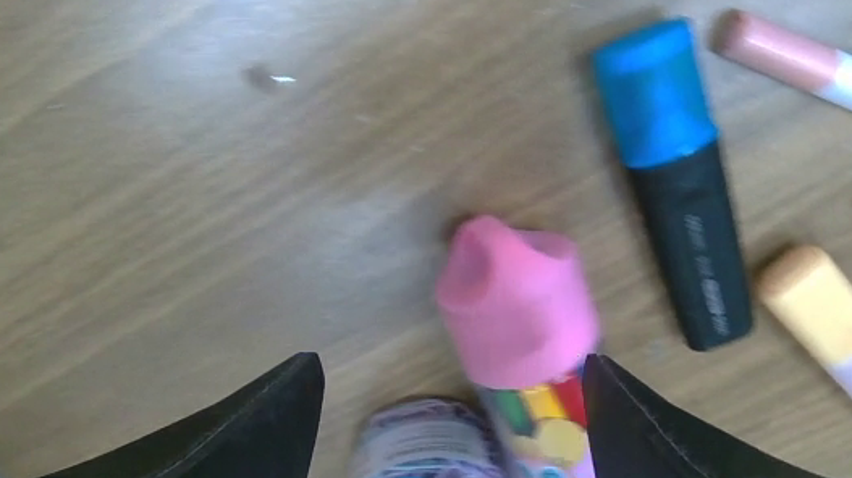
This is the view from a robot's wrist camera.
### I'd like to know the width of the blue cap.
2.5 centimetres.

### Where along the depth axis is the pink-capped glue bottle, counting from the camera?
16.5 centimetres.

